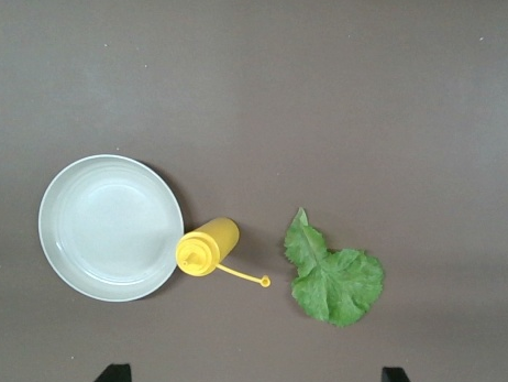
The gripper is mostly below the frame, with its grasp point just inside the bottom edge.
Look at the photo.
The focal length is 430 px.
Question: How far must the end effector move forward until its tips are level with the yellow squeeze bottle, in centimetres? Digits only.
Answer: 27.5

Question: Is the yellow squeeze bottle located at the right of the gripper, in this picture? Reply YES or NO.
Answer: NO

Question: teleop check: sideways distance from claw to the lettuce leaf, in centimetres?
Answer: right: 8.1

Question: How far forward is the lettuce leaf, measured from the fingertips along where the gripper points, in centimetres? Digits only.
Answer: 40.4

